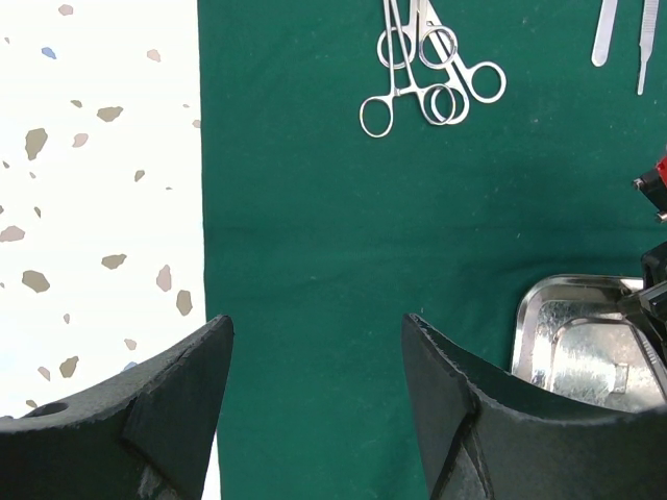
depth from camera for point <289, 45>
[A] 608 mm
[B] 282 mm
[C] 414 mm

[B]

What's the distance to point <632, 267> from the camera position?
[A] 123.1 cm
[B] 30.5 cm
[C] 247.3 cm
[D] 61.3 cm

[B]

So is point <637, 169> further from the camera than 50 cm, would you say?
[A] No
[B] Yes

[A]

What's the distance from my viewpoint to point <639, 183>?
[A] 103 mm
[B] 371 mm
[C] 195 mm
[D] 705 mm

[C]

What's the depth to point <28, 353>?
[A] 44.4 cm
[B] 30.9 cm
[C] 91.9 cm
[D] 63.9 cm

[B]

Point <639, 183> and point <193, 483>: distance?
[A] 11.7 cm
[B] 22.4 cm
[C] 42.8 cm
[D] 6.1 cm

[B]

